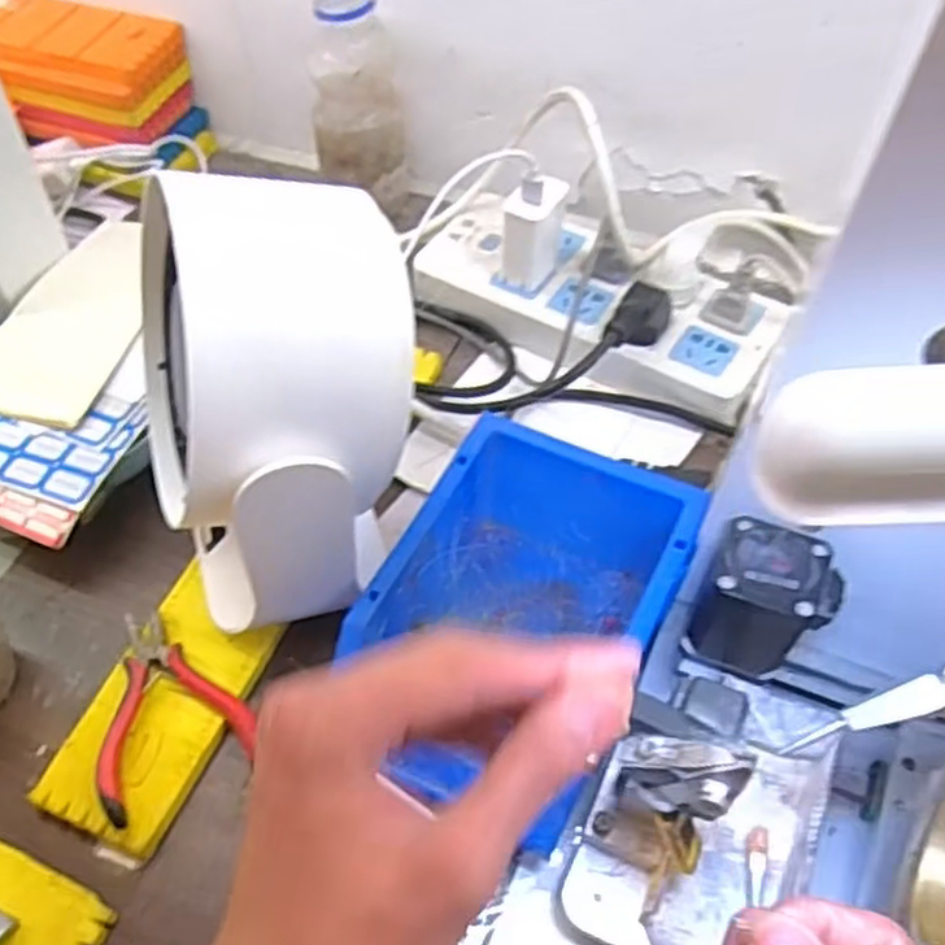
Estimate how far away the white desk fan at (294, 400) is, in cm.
38.4
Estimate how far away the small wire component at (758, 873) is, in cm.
37.3
